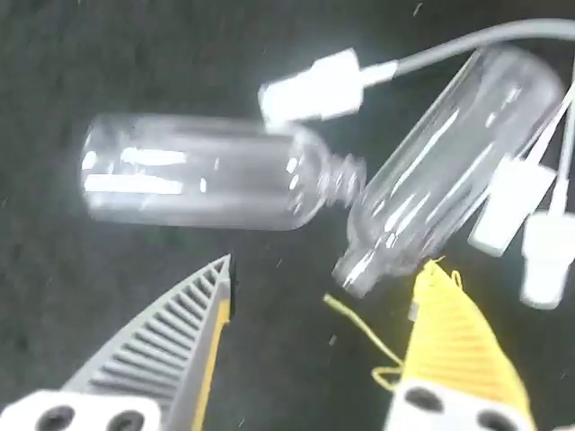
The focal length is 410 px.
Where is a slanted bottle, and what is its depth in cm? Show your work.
Pixel: (448, 171)
Opposite edges: (342, 286), (537, 58)
Size in the image = √((537 - 342)² + (286 - 58)²) = 300 px
Actual size ≈ 14.1 cm
Depth = focal length · actual size / size in the image = 410 · 14.1 / 300 = 19.3 cm
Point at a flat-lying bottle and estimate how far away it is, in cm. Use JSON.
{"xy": [206, 171], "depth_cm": 17.1}
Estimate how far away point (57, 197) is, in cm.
19.5
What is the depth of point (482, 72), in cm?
18.6
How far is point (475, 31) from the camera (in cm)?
18.5
